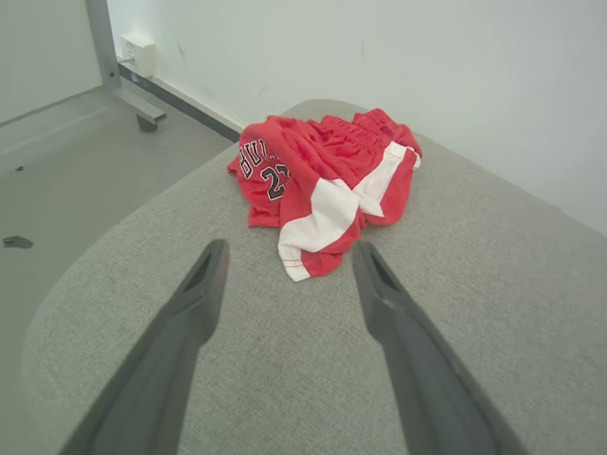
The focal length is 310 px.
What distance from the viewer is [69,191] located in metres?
0.638

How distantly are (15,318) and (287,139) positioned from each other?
551 mm

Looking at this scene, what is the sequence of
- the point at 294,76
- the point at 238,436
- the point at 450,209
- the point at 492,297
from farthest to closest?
1. the point at 294,76
2. the point at 450,209
3. the point at 492,297
4. the point at 238,436

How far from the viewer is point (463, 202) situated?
353 mm

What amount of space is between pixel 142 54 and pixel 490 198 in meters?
0.870

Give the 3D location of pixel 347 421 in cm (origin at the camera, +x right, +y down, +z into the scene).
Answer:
(2.8, 12.4, 18.9)

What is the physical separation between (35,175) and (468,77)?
0.914 metres

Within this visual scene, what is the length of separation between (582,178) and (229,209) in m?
0.614

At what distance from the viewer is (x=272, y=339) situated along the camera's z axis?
209 millimetres

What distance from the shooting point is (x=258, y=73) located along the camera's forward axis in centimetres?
70.8

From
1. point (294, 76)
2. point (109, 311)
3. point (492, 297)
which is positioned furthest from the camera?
point (294, 76)

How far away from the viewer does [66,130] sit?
0.758m

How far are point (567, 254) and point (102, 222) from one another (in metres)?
0.763

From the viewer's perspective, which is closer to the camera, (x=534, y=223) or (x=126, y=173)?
(x=534, y=223)

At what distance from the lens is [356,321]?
22.9cm

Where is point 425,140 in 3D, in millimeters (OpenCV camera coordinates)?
(172, -123, 447)

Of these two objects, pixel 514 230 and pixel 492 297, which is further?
pixel 514 230

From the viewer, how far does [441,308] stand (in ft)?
0.820

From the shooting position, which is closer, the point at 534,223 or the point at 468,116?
the point at 534,223

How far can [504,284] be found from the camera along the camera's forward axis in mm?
282

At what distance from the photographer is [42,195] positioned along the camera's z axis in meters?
0.614

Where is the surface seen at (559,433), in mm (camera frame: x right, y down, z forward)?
(180, 144, 209)

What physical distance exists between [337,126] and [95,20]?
2.304 feet
